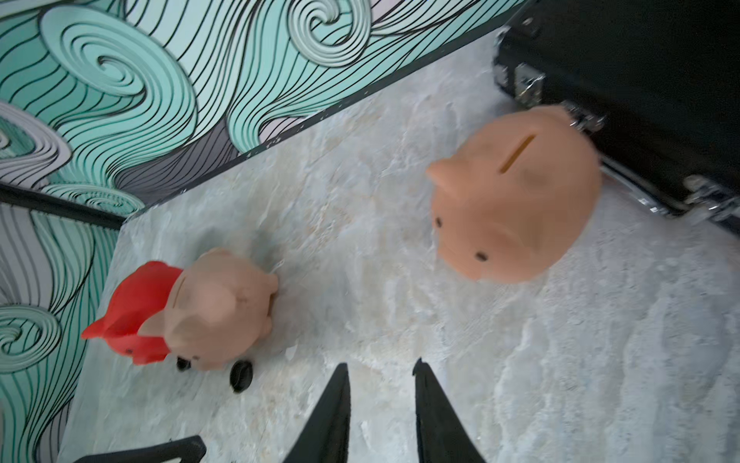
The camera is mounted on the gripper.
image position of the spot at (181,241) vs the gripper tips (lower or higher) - Higher.
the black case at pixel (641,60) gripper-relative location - Right: 187 mm, then up: 106 mm, then forward: 154 mm.
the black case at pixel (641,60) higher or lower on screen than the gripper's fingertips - Higher.
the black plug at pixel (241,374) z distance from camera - 328 mm.
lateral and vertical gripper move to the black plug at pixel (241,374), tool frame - Left: 173 mm, then down: 212 mm.
